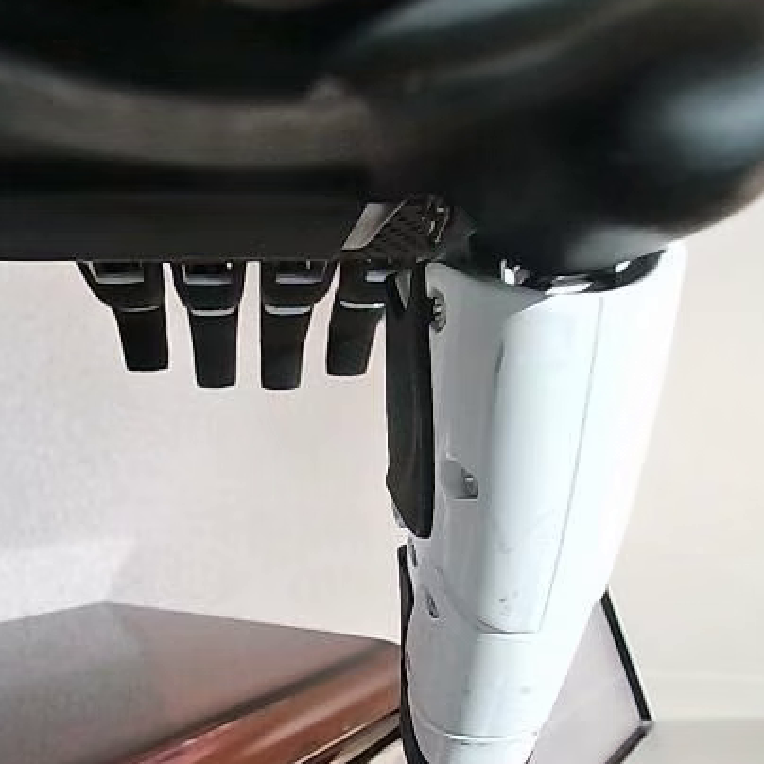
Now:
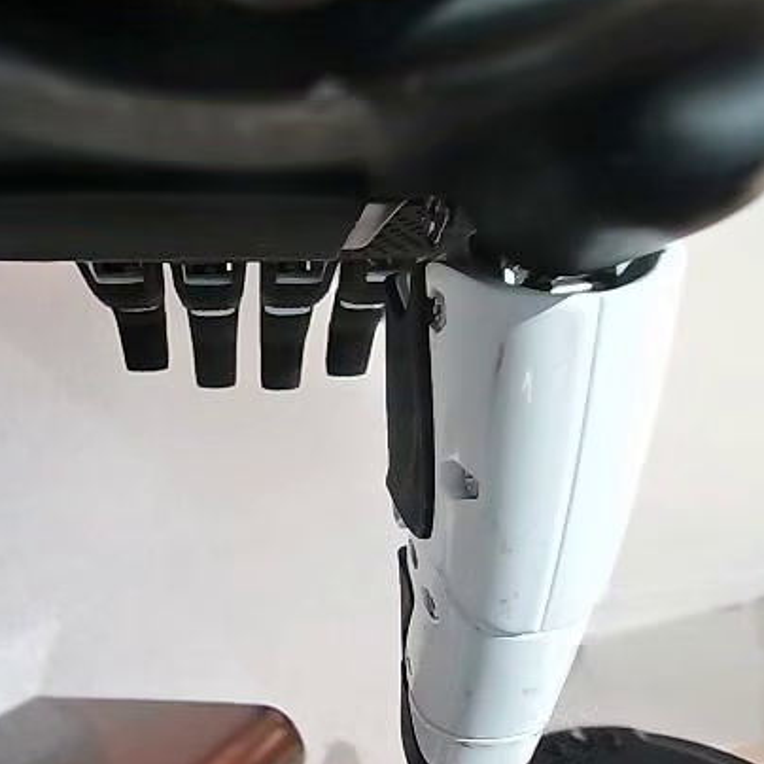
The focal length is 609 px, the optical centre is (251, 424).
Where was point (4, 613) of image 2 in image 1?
[89, 511]
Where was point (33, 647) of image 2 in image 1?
[110, 553]
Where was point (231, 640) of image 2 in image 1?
[302, 606]
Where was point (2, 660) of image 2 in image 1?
[79, 557]
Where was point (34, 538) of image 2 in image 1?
[131, 445]
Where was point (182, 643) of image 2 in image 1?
[254, 595]
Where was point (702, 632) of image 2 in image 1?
out of view
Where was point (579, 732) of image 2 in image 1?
out of view
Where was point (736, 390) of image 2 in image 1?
out of view
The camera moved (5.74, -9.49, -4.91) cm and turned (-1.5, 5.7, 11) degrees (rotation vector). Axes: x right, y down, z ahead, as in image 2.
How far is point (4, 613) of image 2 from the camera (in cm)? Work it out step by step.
In image 1: (89, 511)
Lens distortion: small
Corrected for the turn = (89, 511) rotated by (1.5, -5.7, -11) degrees = (42, 533)
Shift in y = 533 - 613 = -80 px
Pixels from centre = 533 - 424 = 109 px
Depth = (focal length * move down - pixels from centre * move ahead) / shift = (609 * (-9.49) - 109 * (-4.91)) / (-80) = (-5779.41 - (-535.19)) / (-80) = -5244.22 / (-80) = 65.6 cm
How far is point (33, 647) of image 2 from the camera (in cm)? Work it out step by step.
In image 1: (110, 553)
Lens distortion: small
Corrected for the turn = (110, 553) rotated by (1.5, -5.7, -11) degrees = (72, 571)
Shift in y = 571 - 647 = -76 px
Pixels from centre = 571 - 424 = 147 px
Depth = (focal length * move down - pixels from centre * move ahead) / shift = (609 * (-9.49) - 147 * (-4.91)) / (-76) = (-5779.41 - (-721.77)) / (-76) = -5057.64 / (-76) = 66.5 cm
